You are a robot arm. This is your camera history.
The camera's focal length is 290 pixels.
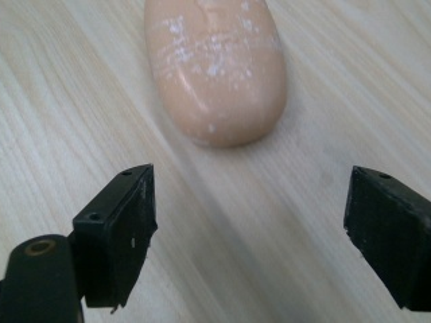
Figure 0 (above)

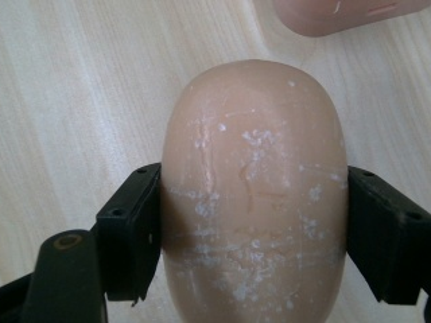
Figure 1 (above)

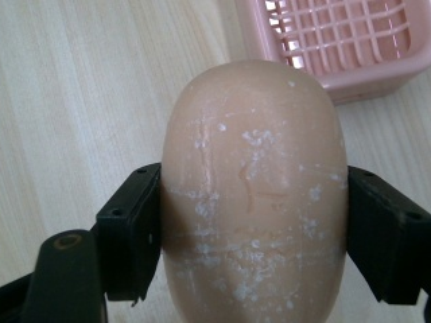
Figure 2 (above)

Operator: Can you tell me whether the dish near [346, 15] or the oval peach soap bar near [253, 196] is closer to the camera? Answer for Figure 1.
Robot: The oval peach soap bar
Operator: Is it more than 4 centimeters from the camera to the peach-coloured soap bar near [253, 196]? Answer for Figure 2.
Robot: Yes
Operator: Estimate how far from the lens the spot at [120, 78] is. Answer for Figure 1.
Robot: Around 14.7 centimeters
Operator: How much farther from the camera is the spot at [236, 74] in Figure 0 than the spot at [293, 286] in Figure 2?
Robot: 4.6 centimeters
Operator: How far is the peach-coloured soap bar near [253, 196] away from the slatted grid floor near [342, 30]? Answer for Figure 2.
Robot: Around 11.2 centimeters
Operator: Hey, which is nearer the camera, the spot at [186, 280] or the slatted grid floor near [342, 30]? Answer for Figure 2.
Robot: The spot at [186, 280]
